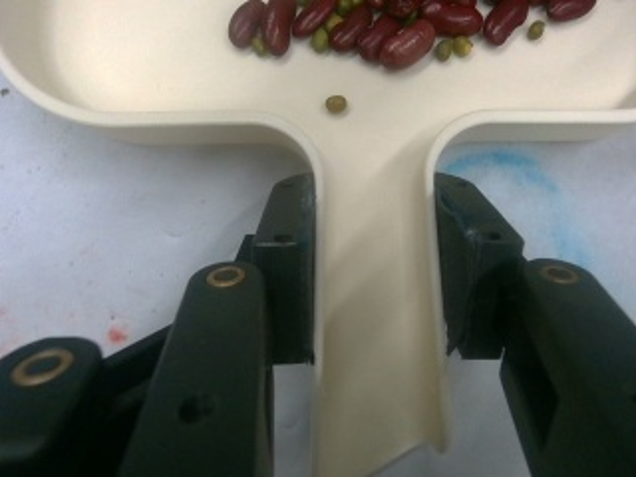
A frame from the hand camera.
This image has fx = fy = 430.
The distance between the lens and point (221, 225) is 4.5 in.
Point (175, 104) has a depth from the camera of 4.3 in.
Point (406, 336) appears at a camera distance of 3.8 in.
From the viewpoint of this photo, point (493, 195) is 4.3 in away.
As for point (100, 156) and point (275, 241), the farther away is point (100, 156).
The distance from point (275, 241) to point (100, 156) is 2.7 in.
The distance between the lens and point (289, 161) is 4.2 in.
